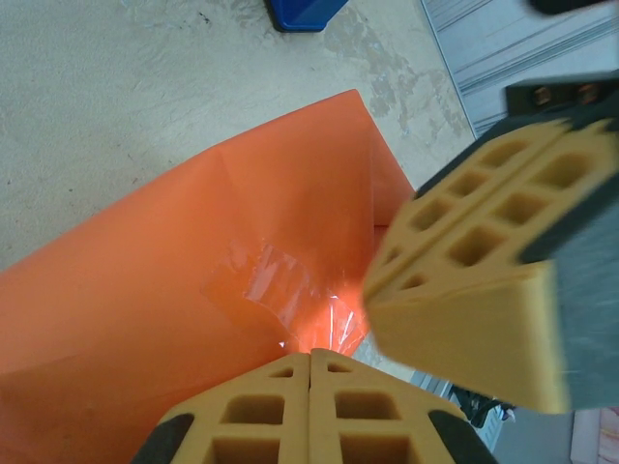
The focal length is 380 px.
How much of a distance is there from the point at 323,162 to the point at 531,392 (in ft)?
0.252

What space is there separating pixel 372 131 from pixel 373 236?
0.121 feet

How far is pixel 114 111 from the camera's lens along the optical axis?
0.226 metres

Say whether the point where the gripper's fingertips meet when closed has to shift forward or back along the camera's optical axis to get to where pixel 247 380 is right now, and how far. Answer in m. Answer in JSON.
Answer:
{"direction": "back", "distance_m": 0.018}

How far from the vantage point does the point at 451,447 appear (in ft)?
0.177

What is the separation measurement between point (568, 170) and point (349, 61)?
1.161 feet

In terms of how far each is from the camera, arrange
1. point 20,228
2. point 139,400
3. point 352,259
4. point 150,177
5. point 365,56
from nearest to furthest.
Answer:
point 139,400 → point 352,259 → point 20,228 → point 150,177 → point 365,56

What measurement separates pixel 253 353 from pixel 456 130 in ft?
1.751

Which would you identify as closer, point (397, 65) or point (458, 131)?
point (397, 65)

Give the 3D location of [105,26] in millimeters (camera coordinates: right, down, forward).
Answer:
(-123, -125, 230)

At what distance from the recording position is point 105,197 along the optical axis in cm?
21.5

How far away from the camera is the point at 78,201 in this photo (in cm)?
20.6

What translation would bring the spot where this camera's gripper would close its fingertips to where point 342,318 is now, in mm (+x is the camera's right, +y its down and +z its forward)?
(10, -9, 14)

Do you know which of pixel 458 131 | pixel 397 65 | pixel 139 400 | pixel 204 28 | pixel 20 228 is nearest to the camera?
pixel 139 400

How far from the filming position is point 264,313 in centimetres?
9.0

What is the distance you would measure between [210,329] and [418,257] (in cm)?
4.9

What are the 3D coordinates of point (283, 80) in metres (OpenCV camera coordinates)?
(-0.019, -0.128, 0.325)

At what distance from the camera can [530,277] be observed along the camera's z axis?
63mm

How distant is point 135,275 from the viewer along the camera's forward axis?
7.3cm

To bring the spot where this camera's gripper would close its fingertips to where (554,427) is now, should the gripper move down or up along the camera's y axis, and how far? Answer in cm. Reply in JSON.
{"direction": "down", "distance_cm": 29.0}

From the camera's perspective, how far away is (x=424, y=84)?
0.496 metres

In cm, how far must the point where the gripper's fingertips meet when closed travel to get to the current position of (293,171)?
5.2

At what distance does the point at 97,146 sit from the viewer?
0.217 meters

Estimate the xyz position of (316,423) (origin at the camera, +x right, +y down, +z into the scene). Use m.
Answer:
(0.002, 0.031, 0.060)

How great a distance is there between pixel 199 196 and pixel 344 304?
51mm

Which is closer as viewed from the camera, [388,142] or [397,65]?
[388,142]

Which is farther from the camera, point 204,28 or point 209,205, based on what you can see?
point 204,28
